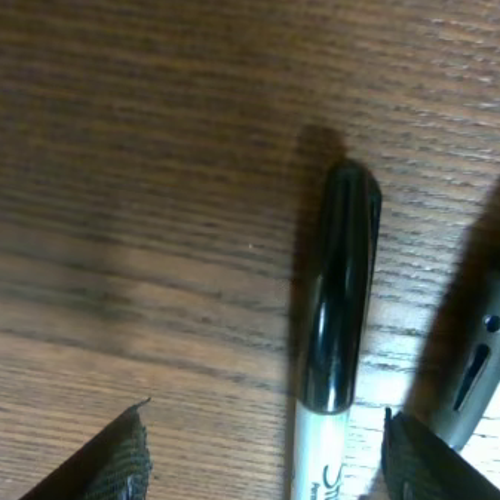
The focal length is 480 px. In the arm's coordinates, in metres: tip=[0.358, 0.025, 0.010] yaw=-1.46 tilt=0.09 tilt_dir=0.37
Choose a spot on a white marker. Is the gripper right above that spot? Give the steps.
White marker: at (343, 248)
Spot straight below the gripper: (270, 376)
Error right in the image: about 0.013 m
Error up in the image: about 0.036 m
Image right, in the arm's axes = (cos(yaw), sin(yaw)) = (cos(-1.46), sin(-1.46)) = (0.111, -0.994)
Image up, in the arm's axes = (-sin(yaw), cos(yaw)) = (0.994, 0.111)
Move = error right * image right + error up * image up = 0.013 * (0.111, -0.994) + 0.036 * (0.994, 0.111) = (0.037, -0.009) m
Goal = tip + move = (0.358, 0.025) + (0.037, -0.009) = (0.395, 0.016) m
Length of the move = sqrt(0.037^2 + (-0.009)^2) = 0.038 m
Lined up (within 0.02 m)? 0.038 >= 0.02, so no
